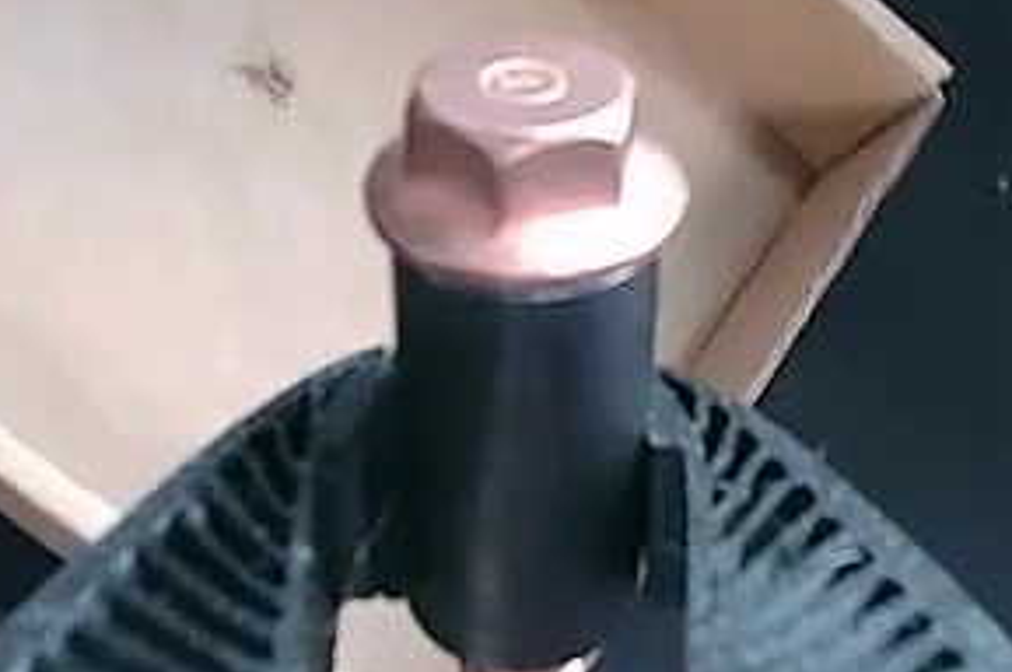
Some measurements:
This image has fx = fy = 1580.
**Question:** Which vertical direction in the frame gets the dark cylinder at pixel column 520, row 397 over to the cardboard box at pixel column 12, row 103?
**Answer:** Up

**Question:** right or left: to end up in the horizontal centre of the frame, which way does the cardboard box at pixel column 12, row 103 move?
**Answer:** Right

**Question:** Pretend the robot grabs the cardboard box at pixel column 12, row 103 and brings it to the dark cylinder. Does the gripper carry it left or right in the frame?
**Answer:** Right

**Question:** Does the dark cylinder lie farther from the camera than the cardboard box at pixel column 12, row 103, or closer to it?
**Answer:** Closer

